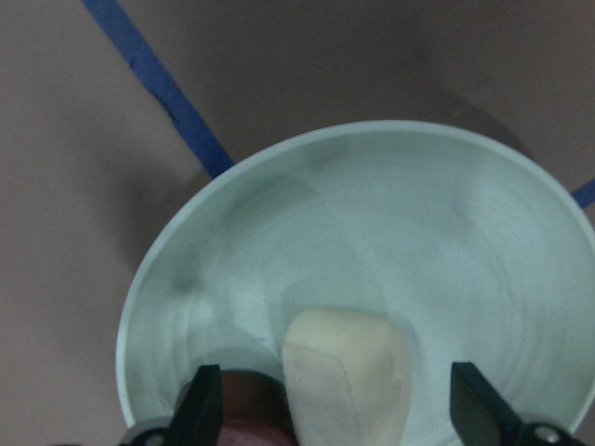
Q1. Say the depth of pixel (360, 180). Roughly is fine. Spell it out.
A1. seventeen centimetres

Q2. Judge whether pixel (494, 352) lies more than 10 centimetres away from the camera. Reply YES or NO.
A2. YES

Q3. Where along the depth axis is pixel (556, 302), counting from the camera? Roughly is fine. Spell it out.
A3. nineteen centimetres

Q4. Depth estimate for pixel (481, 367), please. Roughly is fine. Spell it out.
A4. twenty centimetres

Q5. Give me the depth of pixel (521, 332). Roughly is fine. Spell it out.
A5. twenty centimetres

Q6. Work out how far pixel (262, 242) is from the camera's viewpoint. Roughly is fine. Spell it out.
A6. eighteen centimetres

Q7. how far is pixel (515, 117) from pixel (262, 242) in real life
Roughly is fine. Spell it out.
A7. eleven centimetres

